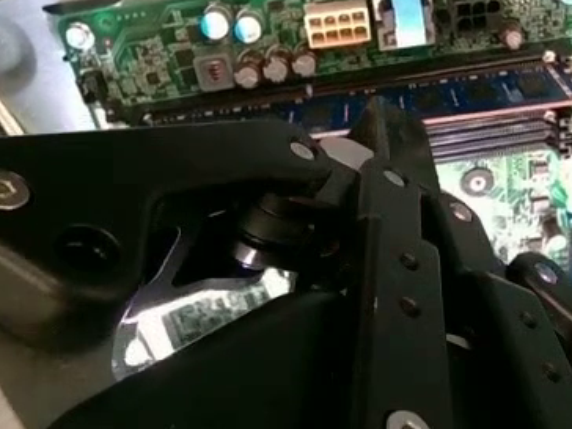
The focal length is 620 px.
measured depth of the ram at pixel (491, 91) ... 17 cm
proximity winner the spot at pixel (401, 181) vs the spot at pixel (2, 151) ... the spot at pixel (2, 151)
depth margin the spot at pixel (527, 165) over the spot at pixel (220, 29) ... 3 cm
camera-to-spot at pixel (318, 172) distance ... 11 cm
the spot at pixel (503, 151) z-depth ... 20 cm
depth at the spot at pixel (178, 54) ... 20 cm
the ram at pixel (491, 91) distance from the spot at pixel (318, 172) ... 8 cm
